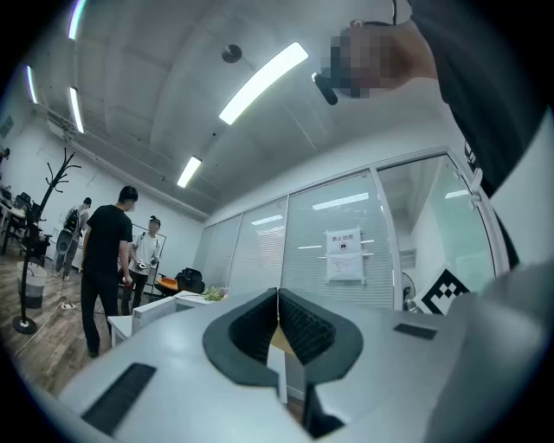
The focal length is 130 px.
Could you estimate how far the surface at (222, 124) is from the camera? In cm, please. Roughly 233.2 cm
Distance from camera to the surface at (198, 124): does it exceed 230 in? No
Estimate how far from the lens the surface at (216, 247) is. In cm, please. Roughly 313.6 cm
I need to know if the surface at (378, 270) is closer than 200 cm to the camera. Yes
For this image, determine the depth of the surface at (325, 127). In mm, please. Roughly 2091 mm
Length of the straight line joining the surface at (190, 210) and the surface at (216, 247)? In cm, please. Roughly 205.2 cm
